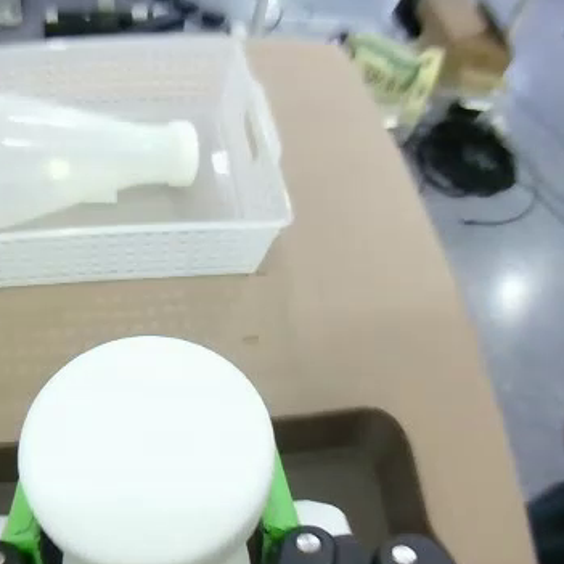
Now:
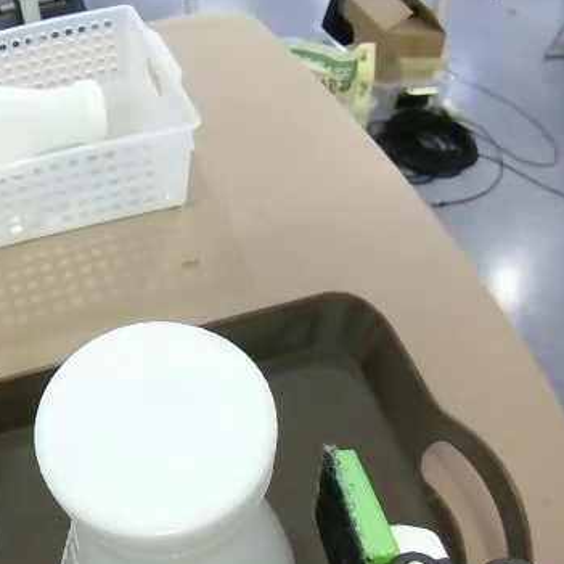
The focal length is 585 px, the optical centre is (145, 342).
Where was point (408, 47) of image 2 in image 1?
[474, 60]
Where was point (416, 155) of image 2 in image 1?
[456, 166]
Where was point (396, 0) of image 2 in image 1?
[471, 13]
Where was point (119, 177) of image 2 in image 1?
[203, 248]
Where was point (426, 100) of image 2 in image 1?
[477, 115]
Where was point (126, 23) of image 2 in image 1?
[229, 61]
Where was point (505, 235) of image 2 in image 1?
[523, 268]
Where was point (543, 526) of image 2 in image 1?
out of view
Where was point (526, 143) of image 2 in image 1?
out of view
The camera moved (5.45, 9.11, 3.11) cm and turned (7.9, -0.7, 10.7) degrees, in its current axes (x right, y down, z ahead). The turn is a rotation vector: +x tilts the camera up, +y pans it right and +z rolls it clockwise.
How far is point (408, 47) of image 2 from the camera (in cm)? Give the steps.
In image 1: (474, 60)
Lens distortion: too large to triangulate
Depth by eye ≈ 156.8 cm
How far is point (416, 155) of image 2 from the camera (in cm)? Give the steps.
In image 1: (456, 166)
Lens distortion: too large to triangulate
Depth by eye ≈ 165.4 cm
